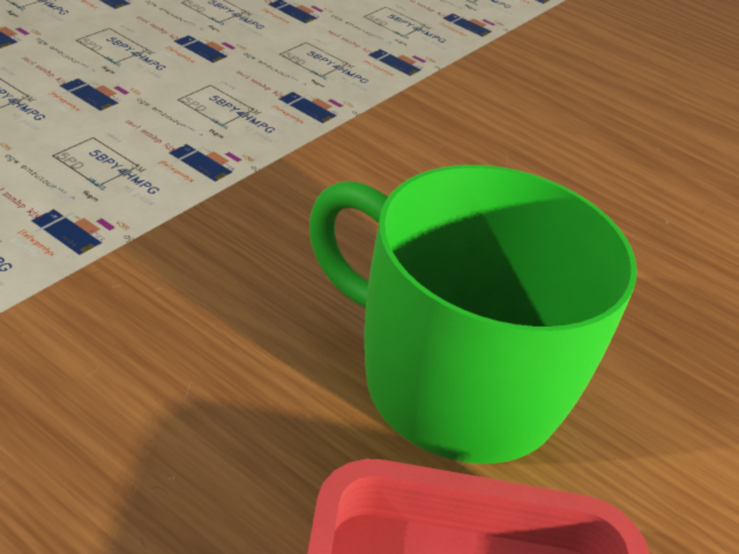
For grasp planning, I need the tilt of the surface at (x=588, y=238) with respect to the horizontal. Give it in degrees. 90
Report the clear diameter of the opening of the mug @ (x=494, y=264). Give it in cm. 8.5
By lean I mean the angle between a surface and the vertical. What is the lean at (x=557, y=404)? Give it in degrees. 5
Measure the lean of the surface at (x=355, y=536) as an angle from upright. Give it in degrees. 90
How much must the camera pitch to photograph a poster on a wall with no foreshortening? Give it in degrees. 40
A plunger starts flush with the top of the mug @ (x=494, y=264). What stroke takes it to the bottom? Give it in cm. 6.9
